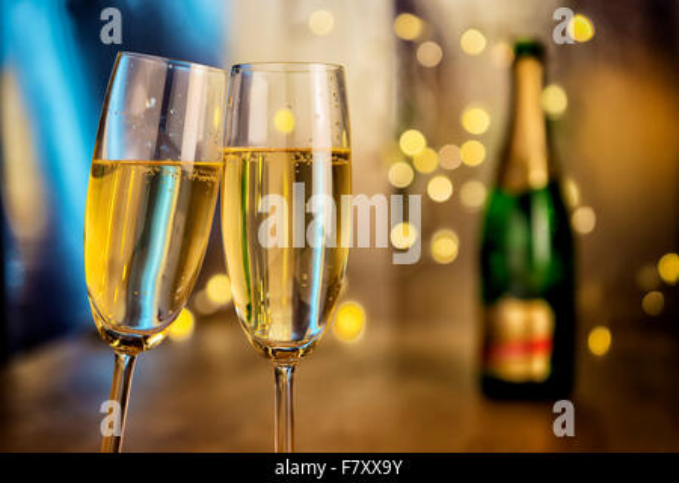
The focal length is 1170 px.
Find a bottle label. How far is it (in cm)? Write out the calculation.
Position in the image: (519, 340)
Opposite edges: (516, 381), (521, 299)
Size in the image = √((521 − 516)² + (381 − 299)²) = 82 px
Real size ≈ 6.4 cm
Distance = focal length × real size / size in the image = 1170 × 6.4 / 82 = 91.3 cm
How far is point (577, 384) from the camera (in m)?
0.934
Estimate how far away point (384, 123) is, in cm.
136.8
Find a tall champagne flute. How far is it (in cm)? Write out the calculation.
Position in the image: (151, 204)
Opposite edges: (112, 452), (172, 62)
Size in the image = √((172 − 112)² + (452 − 62)²) = 395 px
Real size ≈ 19.7 cm
Distance = focal length × real size / size in the image = 1170 × 19.7 / 395 = 58.4 cm
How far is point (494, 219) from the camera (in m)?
1.109
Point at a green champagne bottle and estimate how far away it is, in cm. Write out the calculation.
Position in the image: (527, 255)
Opposite edges: (527, 41), (527, 397)
Size in the image = 397 − 41 = 356 px
Real size ≈ 31.8 cm
Distance = focal length × real size / size in the image = 1170 × 31.8 / 356 = 104.5 cm
